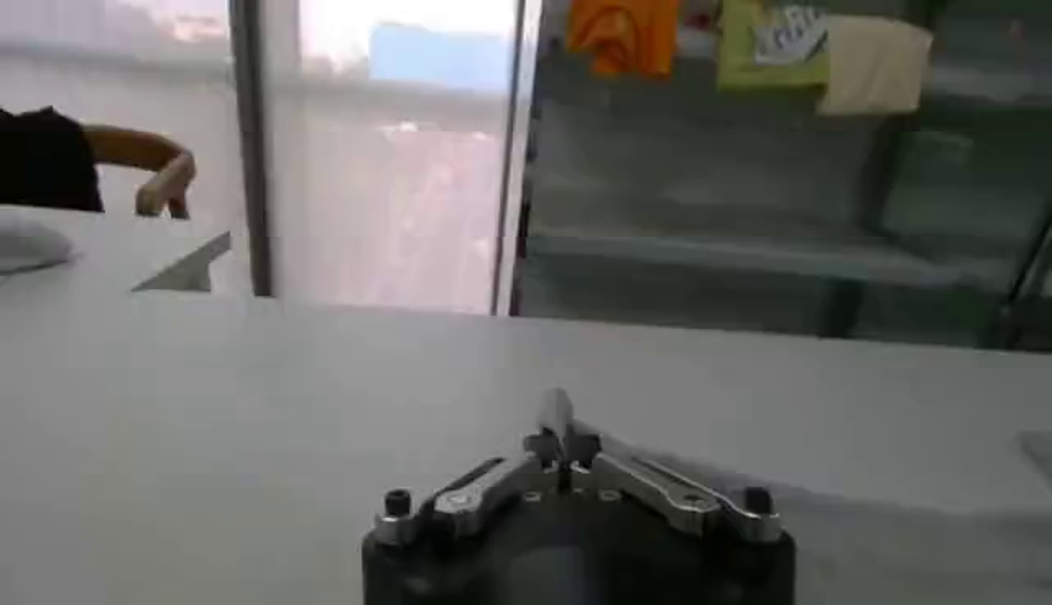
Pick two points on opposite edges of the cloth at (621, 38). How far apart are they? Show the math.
Real size: about 17.7 cm
Edge pixels: (567, 38), (674, 38)
Apparent size = 674 - 567 = 107 px
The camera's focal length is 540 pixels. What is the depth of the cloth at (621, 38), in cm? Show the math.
Depth = focal length * real size / apparent size = 540 * 17.7 / 107 = 89.3 cm
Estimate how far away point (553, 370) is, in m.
0.395
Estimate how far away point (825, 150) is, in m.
1.359
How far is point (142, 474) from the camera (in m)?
0.258
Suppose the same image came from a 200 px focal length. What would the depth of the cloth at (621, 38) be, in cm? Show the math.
Depth = focal length * real size / apparent size = 200 * 17.7 / 107 = 33.1 cm
